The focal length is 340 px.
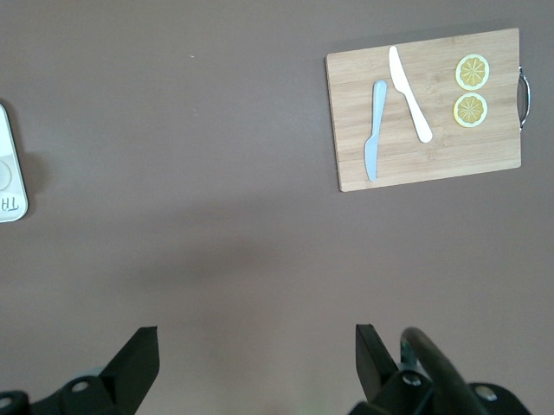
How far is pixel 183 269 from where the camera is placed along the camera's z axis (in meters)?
0.634

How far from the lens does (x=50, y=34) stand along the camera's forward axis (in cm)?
56.6

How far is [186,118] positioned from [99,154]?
0.564ft

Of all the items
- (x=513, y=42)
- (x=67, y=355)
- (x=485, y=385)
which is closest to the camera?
(x=485, y=385)

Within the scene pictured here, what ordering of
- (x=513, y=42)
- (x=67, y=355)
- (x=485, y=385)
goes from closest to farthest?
1. (x=485, y=385)
2. (x=513, y=42)
3. (x=67, y=355)

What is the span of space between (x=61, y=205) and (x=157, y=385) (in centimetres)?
40.0

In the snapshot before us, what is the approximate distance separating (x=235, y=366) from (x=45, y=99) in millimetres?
607

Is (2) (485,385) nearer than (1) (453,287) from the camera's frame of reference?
Yes

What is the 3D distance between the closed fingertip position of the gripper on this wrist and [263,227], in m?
0.460

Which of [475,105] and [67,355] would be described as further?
[67,355]

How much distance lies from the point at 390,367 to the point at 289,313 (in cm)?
55.7

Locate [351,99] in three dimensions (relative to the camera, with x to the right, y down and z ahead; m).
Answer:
(0.125, -0.188, 0.574)

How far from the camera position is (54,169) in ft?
1.973

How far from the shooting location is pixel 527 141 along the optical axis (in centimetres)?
60.3

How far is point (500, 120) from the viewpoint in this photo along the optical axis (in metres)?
0.589

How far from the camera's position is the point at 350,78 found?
56.8 cm

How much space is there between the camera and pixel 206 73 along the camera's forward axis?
0.579 metres

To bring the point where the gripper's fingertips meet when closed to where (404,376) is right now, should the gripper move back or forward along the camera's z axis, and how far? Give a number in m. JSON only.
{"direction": "back", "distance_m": 0.059}

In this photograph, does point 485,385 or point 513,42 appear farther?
point 513,42

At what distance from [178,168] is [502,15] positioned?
620 mm

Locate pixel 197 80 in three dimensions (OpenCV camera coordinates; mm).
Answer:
(-141, -223, 580)

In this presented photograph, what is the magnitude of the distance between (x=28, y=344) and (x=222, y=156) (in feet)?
1.760

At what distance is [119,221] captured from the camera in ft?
2.027

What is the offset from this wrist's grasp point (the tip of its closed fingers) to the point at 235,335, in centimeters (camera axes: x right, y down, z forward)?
(-7.4, 18.8, 49.2)

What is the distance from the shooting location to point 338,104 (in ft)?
1.890

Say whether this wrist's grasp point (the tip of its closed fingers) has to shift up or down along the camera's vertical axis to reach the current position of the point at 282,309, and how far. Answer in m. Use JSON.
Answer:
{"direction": "down", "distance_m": 0.134}

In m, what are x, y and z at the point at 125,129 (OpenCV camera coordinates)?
(-0.272, -0.142, 0.592)
